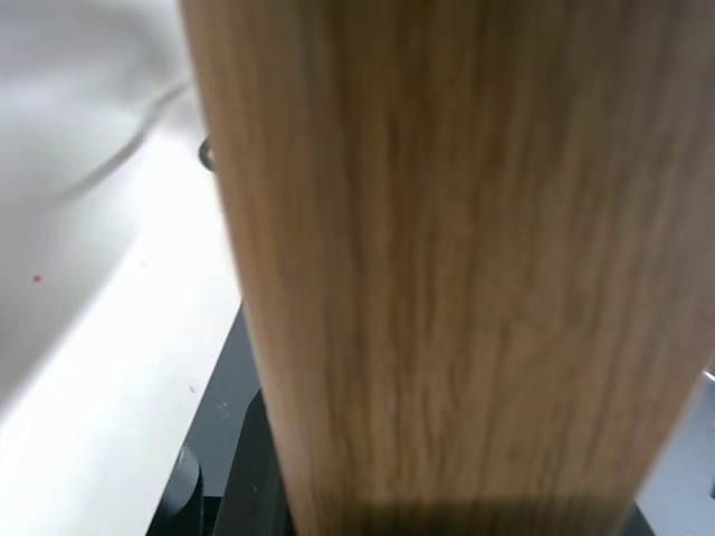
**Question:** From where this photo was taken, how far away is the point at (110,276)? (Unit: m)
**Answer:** 0.210 meters.

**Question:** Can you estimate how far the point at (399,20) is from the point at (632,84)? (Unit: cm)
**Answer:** 2.2 centimeters.

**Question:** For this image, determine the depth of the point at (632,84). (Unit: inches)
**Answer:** 1.6 inches.

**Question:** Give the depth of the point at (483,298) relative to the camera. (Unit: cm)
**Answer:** 4.9 centimeters.

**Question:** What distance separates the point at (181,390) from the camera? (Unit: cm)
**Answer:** 23.8 centimeters.

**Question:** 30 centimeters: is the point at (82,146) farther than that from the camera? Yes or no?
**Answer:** No.

